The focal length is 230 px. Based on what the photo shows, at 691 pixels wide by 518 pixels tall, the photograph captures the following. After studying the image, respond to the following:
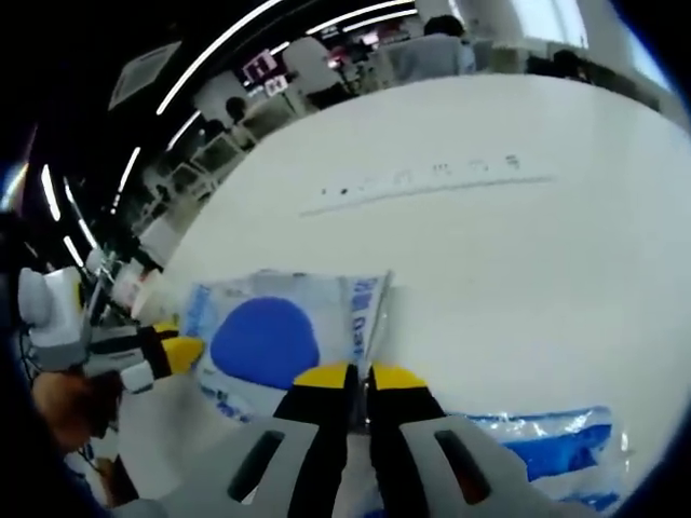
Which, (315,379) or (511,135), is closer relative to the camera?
(315,379)

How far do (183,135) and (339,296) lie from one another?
5554 mm

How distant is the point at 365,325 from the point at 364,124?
41.3cm

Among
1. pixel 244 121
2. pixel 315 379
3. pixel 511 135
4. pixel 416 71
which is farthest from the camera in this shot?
pixel 244 121

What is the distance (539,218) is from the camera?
0.141 m

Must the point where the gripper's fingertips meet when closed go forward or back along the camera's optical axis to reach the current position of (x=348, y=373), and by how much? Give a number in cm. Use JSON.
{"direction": "back", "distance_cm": 2.8}

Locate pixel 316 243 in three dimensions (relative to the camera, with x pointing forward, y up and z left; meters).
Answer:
(0.227, 0.019, 0.039)

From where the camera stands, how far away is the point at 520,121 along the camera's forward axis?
0.228m

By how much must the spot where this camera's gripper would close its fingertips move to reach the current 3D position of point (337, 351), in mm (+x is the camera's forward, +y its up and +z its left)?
(7, 0, 23)

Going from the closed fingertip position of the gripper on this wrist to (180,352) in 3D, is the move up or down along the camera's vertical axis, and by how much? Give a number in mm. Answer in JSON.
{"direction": "down", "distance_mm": 24}

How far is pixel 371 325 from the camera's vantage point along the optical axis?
124 millimetres

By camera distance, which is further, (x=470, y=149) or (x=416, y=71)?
(x=416, y=71)

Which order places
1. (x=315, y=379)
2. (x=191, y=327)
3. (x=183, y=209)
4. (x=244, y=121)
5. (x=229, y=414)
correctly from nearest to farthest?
(x=315, y=379) < (x=229, y=414) < (x=191, y=327) < (x=244, y=121) < (x=183, y=209)

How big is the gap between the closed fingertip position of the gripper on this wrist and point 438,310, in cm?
5.0

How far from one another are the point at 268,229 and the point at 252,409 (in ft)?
0.731

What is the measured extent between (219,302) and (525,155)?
1.228 ft

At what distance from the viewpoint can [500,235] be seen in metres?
0.150

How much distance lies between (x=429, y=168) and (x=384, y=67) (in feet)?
9.140

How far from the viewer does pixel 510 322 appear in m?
0.113

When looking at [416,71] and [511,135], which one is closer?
[511,135]

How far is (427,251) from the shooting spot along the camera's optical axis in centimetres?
16.9

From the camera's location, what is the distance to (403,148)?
0.914 feet

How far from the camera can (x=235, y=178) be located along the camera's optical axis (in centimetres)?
56.5

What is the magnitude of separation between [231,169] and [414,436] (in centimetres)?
233.1

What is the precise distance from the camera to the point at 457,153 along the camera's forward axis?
0.752ft

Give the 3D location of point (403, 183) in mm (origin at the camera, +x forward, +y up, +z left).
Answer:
(231, 84, -51)

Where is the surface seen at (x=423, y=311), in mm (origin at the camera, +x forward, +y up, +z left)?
(143, -32, -44)
